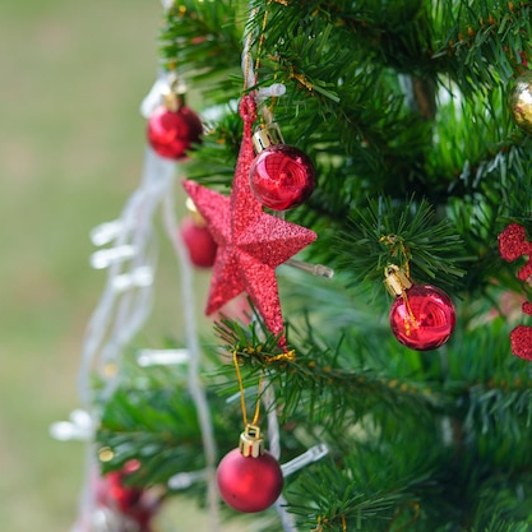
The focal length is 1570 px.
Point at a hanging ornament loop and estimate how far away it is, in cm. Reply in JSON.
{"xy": [244, 394], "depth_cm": 79.7}
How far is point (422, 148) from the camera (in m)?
0.806
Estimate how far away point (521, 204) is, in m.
0.740
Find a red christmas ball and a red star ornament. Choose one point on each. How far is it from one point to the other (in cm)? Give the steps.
Red christmas ball: pixel (282, 176), depth ≈ 72.4 cm
Red star ornament: pixel (246, 237), depth ≈ 76.6 cm
Offset in the image plane ≈ 3.1 cm
Depth offset = 76.6 - 72.4 = 4.2 cm
Total distance = sqrt(offset in the image plane^2 + depth offset^2) = sqrt(3.1^2 + 4.2^2) = 5.2 cm
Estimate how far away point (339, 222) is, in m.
0.819
